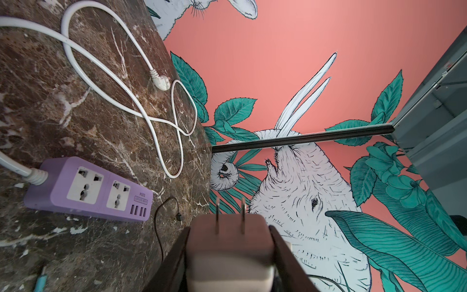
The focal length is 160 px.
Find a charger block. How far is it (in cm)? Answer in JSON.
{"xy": [81, 189], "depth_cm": 18.2}
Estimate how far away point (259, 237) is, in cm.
7.7
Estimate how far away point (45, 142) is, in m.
0.18
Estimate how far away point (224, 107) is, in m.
0.75
